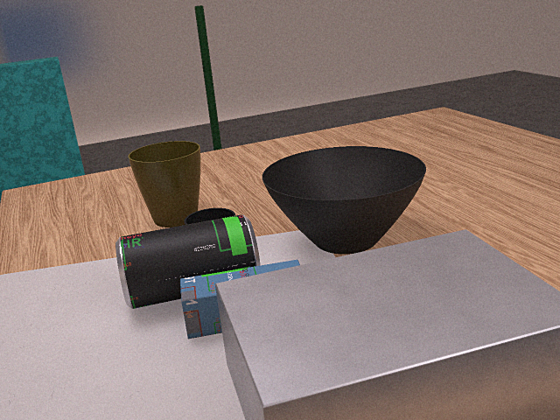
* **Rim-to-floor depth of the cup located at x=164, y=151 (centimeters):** 8
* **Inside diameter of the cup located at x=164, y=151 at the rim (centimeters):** 8
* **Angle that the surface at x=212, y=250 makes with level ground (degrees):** 56
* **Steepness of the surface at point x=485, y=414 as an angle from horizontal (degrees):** 90
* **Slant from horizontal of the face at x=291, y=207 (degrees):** 64
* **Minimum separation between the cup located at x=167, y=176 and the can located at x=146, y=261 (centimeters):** 12
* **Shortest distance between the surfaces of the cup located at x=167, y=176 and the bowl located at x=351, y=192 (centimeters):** 10
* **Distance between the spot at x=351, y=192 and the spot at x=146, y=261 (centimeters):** 26
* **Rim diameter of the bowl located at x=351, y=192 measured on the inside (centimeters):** 16
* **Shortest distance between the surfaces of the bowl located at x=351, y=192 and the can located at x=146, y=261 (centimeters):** 3
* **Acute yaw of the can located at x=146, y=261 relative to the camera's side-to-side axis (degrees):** 15
